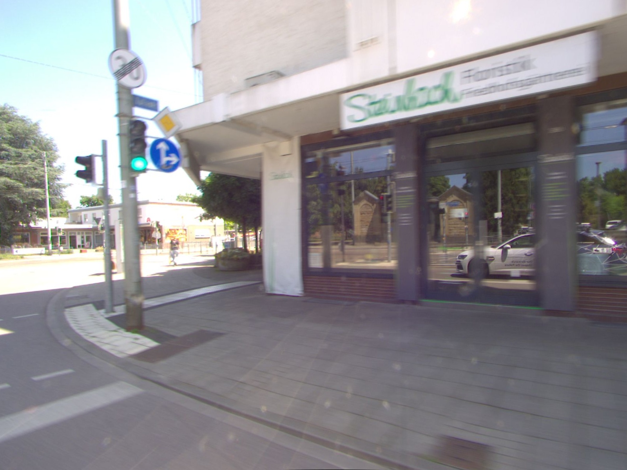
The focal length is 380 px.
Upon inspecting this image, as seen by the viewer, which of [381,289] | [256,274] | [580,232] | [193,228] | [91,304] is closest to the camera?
[580,232]

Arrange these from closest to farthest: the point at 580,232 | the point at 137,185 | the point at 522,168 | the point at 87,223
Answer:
1. the point at 580,232
2. the point at 522,168
3. the point at 137,185
4. the point at 87,223

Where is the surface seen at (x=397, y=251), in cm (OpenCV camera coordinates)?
(151, 28, 680)

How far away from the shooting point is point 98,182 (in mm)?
8195

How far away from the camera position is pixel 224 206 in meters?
15.7

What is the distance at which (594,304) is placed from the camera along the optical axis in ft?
17.3

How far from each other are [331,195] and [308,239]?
4.94 ft

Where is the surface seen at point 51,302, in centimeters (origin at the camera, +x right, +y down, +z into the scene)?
(-659, 163, 996)

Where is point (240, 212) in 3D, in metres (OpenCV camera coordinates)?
(-3.03, -0.91, 16.11)

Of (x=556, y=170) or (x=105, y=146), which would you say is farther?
(x=105, y=146)

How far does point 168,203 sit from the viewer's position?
5982 centimetres

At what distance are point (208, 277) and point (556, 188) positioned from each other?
10655 mm

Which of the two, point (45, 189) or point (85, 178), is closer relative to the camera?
point (85, 178)

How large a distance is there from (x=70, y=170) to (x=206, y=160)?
2208 inches

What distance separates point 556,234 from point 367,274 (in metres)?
3.22

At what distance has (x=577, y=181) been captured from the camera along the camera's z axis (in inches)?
213

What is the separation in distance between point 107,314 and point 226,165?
4.41 m

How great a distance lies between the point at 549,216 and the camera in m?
5.45

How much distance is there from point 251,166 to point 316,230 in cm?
313

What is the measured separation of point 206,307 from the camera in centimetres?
796

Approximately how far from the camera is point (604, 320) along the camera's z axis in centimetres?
516

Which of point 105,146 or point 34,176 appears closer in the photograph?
point 105,146

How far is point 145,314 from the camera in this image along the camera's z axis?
7521 millimetres
